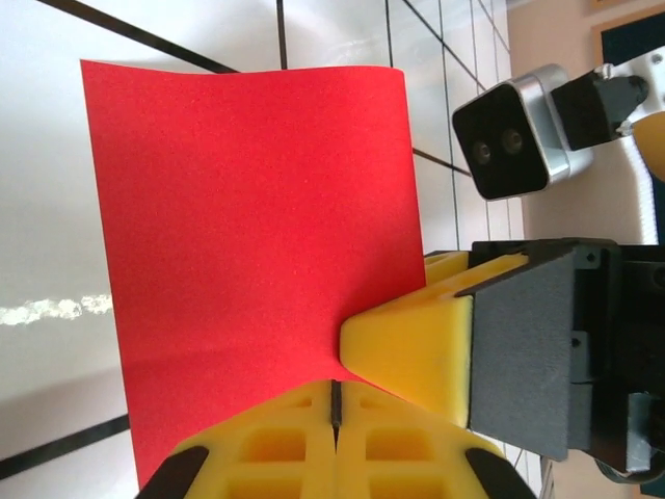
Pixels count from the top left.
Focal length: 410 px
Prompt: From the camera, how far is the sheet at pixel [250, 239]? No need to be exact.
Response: Roughly 12 cm.

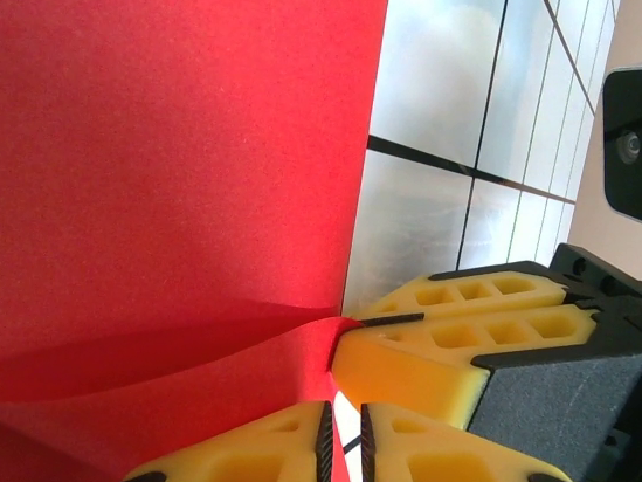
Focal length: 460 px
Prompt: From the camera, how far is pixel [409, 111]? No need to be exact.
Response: Roughly 14 cm.

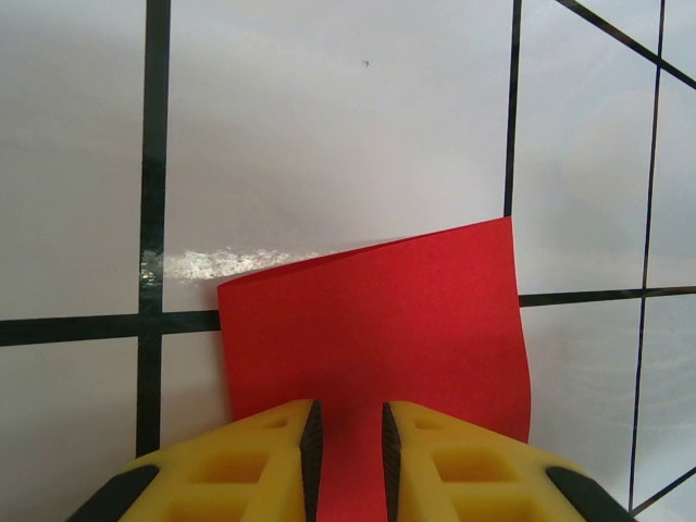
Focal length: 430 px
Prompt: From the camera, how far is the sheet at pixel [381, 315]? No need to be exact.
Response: Roughly 10 cm.

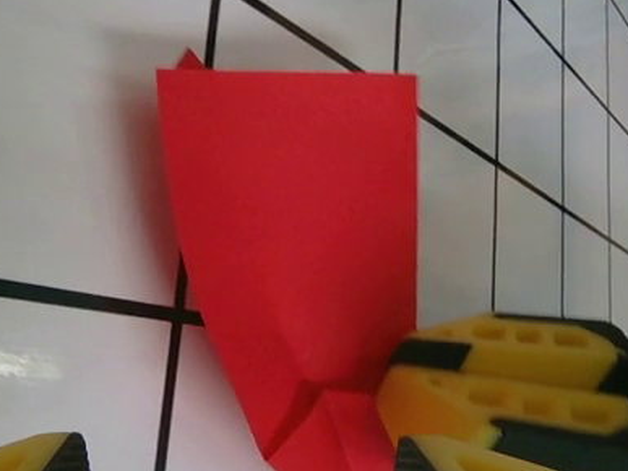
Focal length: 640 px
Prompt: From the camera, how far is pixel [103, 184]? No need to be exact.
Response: Roughly 15 cm.

